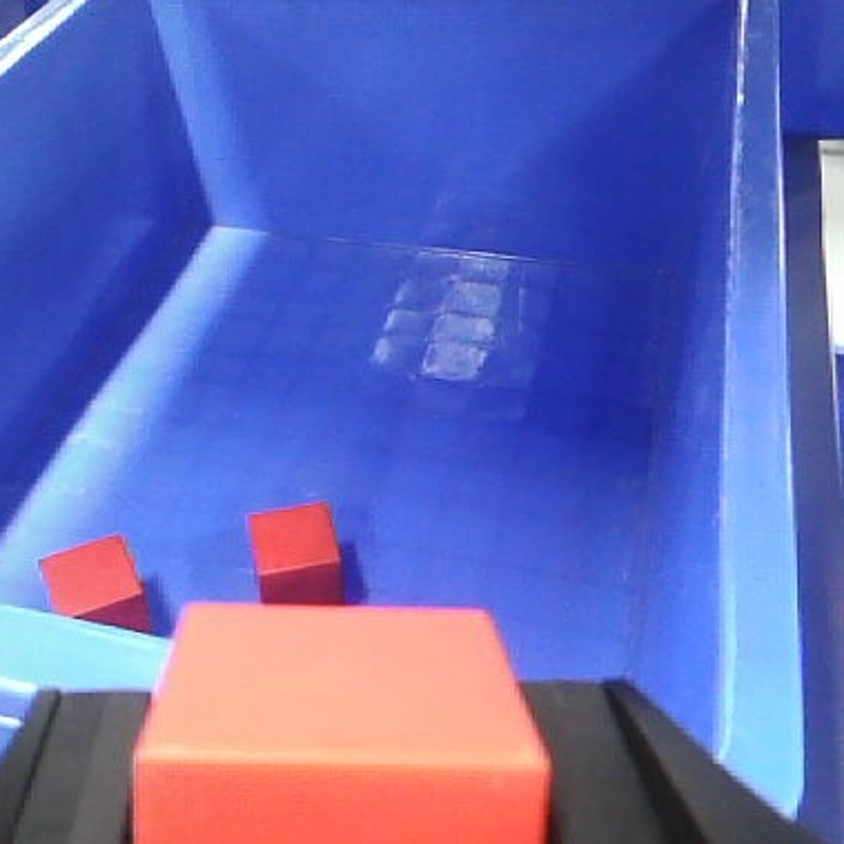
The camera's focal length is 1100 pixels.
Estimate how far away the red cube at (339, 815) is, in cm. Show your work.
Physical span ≈ 3.3 cm
Edges: (132, 815), (548, 815)
Span in the image = 548 − 132 = 416 px
Depth = focal length × physical span ÷ span in the image = 1100 × 3.3 ÷ 416 = 8.7 cm
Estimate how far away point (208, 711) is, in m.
0.090
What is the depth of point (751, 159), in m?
0.433
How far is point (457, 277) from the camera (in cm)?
67.0
